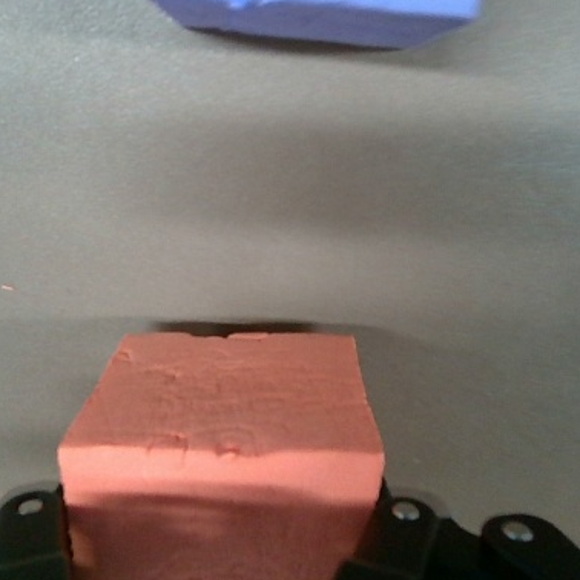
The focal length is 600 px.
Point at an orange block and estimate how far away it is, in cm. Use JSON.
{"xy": [223, 459], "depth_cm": 11.4}
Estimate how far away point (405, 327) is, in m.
0.178
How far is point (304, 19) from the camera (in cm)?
12.1
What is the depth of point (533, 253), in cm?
17.2
